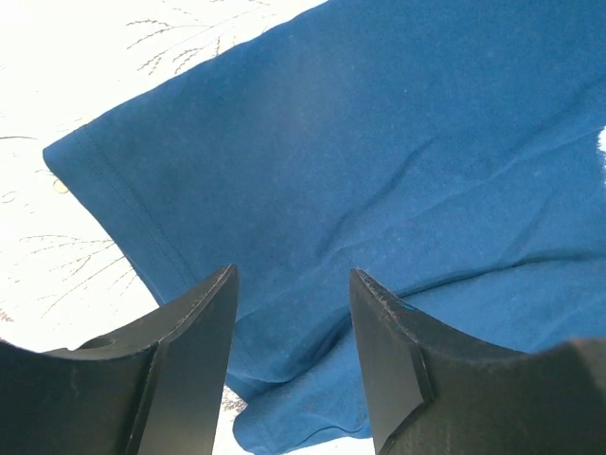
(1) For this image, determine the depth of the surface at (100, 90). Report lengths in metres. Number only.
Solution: 0.180
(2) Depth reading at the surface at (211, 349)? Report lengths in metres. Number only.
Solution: 0.107
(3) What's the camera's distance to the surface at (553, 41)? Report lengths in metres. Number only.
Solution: 0.182
